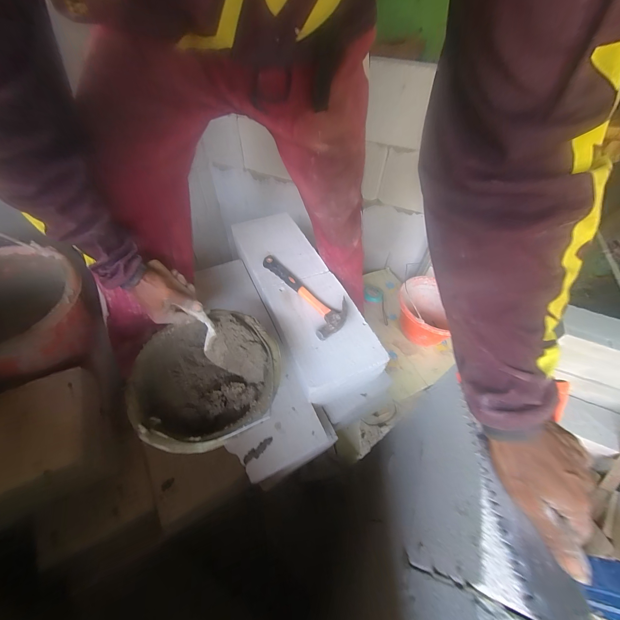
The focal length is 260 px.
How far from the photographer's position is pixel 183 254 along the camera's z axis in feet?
1.944

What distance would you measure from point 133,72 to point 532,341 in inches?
23.12

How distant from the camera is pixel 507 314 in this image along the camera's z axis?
0.232m

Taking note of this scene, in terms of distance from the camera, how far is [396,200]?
100.0 centimetres

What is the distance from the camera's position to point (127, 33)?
1.137 feet

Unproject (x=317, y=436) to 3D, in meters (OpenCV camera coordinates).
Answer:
(0.016, 0.267, 0.558)

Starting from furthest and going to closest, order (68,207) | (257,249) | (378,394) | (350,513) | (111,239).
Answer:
(350,513) > (257,249) > (378,394) > (111,239) > (68,207)

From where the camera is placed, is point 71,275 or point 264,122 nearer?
point 264,122

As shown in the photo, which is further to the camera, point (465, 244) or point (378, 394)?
point (378, 394)

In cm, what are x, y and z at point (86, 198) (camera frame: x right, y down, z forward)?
(-29.6, -14.7, 34.8)

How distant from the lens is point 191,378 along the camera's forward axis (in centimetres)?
50.2

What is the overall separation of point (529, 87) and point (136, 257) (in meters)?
0.482

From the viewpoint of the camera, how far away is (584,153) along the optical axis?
17.7cm

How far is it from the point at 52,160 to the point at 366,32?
0.467m

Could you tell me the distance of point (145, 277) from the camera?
420mm

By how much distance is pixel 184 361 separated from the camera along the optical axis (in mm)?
520

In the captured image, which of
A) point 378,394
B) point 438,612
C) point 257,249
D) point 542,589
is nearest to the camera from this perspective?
point 542,589

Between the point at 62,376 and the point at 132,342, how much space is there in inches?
5.25

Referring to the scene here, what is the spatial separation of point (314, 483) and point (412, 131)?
1531 millimetres

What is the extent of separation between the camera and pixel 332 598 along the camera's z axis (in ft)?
3.279

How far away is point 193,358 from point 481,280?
0.497 metres

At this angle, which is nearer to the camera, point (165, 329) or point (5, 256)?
point (165, 329)

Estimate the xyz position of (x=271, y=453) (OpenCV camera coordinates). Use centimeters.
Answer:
(-7.9, 29.2, 53.7)
